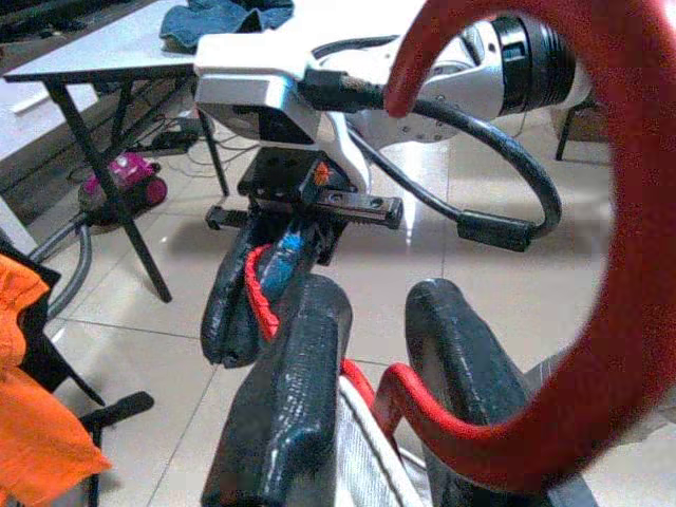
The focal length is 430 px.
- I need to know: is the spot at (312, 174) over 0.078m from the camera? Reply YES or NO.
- YES
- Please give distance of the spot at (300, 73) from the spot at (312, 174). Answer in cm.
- 5.1cm
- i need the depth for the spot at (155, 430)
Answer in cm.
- 92.2cm
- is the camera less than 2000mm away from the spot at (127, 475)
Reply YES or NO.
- YES
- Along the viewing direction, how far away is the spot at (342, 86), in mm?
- 150mm
